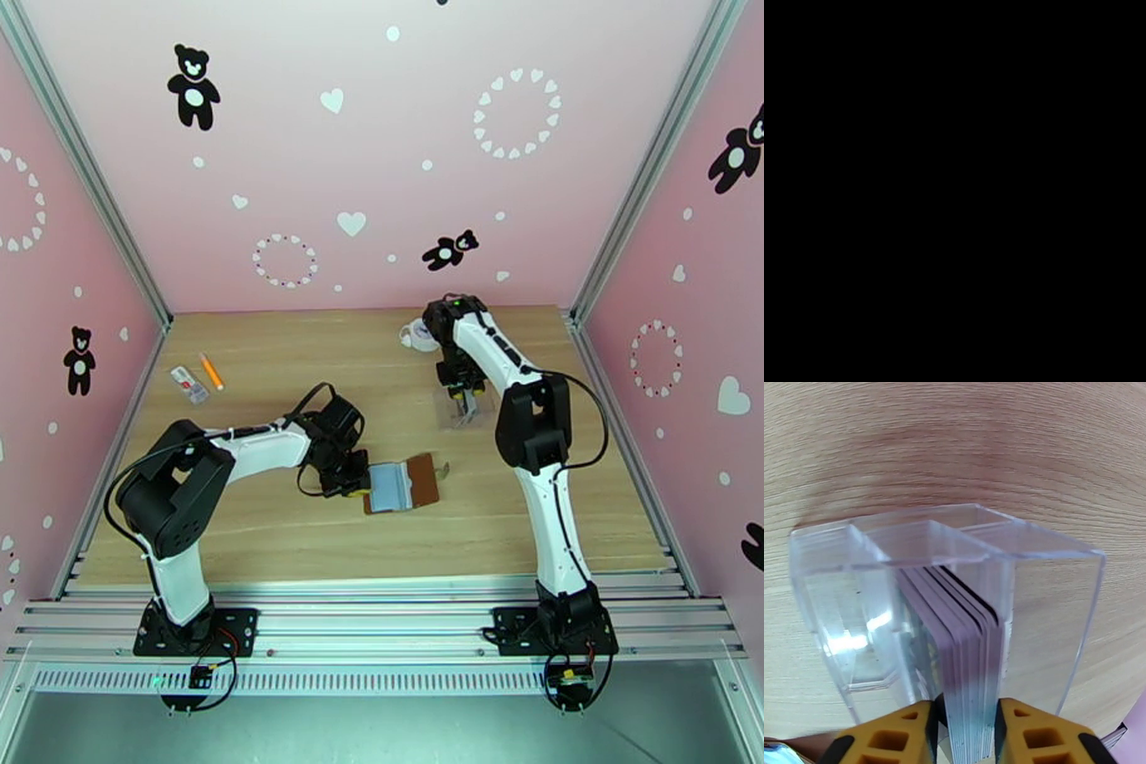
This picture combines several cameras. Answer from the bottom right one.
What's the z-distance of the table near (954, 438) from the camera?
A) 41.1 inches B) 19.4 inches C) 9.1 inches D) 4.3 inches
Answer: D
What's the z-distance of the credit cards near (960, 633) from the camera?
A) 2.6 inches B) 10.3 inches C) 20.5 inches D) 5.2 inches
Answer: A
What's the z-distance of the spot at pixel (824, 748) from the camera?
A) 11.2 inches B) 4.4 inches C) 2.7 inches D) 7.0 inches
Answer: D
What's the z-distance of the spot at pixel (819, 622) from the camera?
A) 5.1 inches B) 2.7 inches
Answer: A
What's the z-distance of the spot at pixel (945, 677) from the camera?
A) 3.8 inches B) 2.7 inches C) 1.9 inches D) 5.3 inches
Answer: B
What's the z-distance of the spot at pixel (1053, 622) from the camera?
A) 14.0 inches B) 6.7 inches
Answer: B
